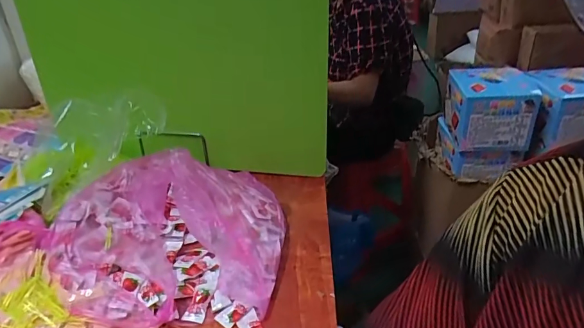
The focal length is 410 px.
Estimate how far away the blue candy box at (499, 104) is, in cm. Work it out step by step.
Endpoints: (445, 101), (541, 101)
Actual size ≈ 21.5 cm
Size in the image = 541 − 445 = 96 px
Distance from the camera = focal length × actual size ÷ size in the image = 410 × 21.5 ÷ 96 = 91.8 cm
